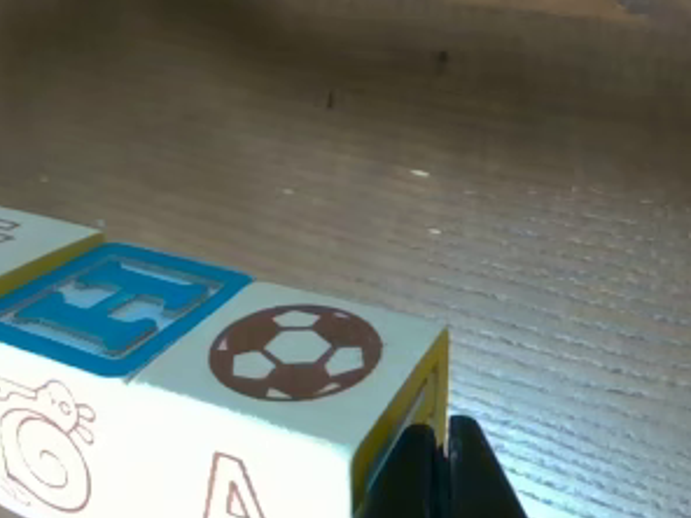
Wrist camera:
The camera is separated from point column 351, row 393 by 96 mm.
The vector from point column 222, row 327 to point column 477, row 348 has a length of 119 mm.
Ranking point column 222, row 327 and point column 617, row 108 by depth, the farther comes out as point column 617, row 108.
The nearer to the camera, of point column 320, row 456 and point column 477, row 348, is point column 320, row 456.
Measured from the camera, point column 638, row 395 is 196 mm away.
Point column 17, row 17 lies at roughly 291 mm from the camera.
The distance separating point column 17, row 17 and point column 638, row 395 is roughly 255 mm.
